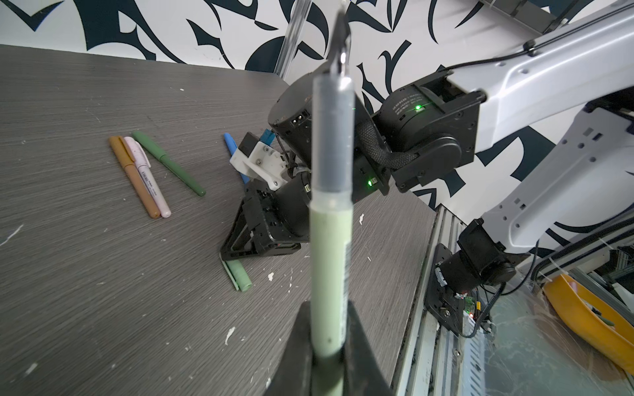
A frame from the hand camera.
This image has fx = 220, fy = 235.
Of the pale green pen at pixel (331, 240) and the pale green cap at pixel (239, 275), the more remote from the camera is the pale green cap.
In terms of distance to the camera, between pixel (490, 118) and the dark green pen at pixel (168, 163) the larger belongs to the dark green pen at pixel (168, 163).
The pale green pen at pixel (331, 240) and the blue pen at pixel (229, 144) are 40.9 cm apart.
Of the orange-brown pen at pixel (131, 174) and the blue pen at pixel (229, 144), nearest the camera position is the orange-brown pen.
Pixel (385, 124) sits 20.9 cm from the camera.
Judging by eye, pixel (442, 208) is 69.4 cm from the camera.
